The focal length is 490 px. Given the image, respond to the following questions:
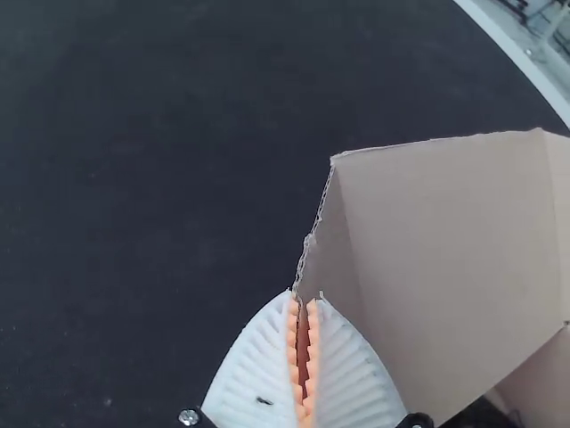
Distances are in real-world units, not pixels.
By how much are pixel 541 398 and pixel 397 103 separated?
1.112 feet

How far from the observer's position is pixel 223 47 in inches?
18.31

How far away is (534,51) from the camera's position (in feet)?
11.150

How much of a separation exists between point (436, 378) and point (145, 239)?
0.676 feet

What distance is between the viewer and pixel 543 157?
10.21 inches

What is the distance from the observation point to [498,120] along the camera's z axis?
574 millimetres

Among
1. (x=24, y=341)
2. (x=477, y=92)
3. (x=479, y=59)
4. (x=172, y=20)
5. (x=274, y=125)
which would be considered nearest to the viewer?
(x=24, y=341)

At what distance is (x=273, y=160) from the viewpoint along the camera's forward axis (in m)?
0.393

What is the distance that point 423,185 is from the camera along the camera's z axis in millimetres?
202

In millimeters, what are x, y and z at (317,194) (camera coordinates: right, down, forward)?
(8, -22, 387)

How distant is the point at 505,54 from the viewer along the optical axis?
0.742 meters

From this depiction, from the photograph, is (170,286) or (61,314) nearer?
(61,314)

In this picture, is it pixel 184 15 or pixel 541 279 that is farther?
pixel 184 15

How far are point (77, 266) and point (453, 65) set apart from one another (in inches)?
21.55

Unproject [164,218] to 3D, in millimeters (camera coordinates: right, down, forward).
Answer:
(-98, -3, 325)

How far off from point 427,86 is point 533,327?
0.387 m

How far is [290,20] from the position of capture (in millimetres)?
542

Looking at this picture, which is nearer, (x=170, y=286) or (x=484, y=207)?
(x=484, y=207)

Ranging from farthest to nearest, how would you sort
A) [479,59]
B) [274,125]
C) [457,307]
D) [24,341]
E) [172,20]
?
[479,59], [172,20], [274,125], [24,341], [457,307]

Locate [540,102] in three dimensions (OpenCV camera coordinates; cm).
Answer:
(37.1, -19.2, 67.9)

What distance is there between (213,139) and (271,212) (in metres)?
0.080

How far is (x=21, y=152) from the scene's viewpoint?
1.016ft

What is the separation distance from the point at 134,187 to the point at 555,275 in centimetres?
28.7
